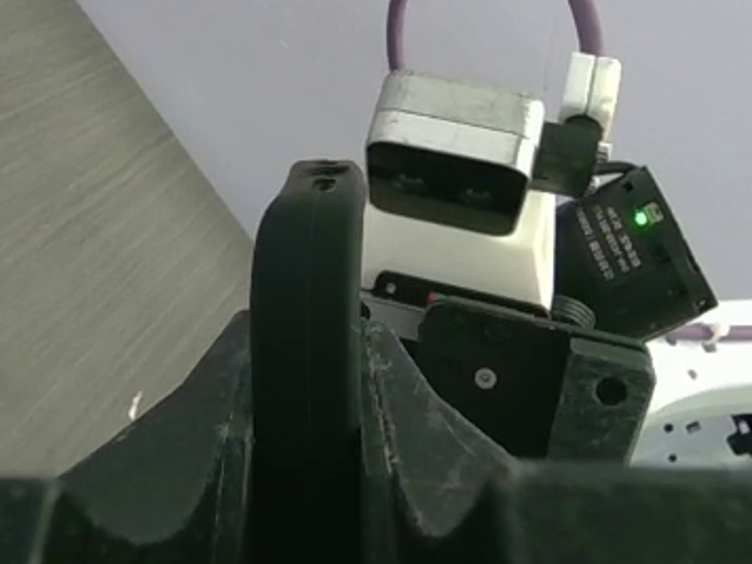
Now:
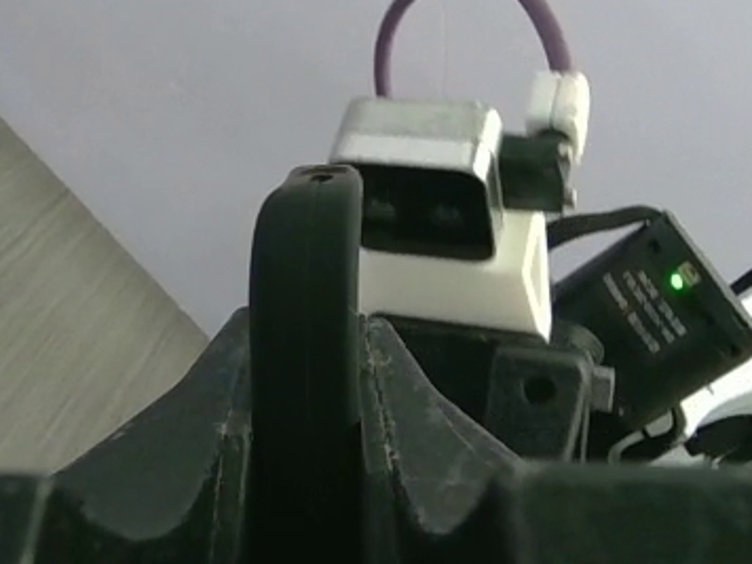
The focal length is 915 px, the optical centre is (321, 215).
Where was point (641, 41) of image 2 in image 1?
out of view
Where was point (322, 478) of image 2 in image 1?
on the gripper
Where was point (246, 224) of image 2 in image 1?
hidden
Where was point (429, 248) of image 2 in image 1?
moved
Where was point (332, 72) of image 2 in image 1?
[436, 45]
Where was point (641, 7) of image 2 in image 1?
out of view
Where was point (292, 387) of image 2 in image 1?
on the gripper
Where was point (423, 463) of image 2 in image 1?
on the gripper
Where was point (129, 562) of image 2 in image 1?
on the gripper
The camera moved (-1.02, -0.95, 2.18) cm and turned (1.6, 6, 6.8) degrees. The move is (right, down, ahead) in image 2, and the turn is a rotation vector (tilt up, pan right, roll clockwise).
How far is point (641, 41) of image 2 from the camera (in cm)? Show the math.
Same point in image 1: out of view, so can't triangulate
Estimated depth ≈ 78.2 cm
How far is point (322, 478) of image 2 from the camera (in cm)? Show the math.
Same point in image 1: it moves with the camera, so can't triangulate
Estimated depth ≈ 9.5 cm
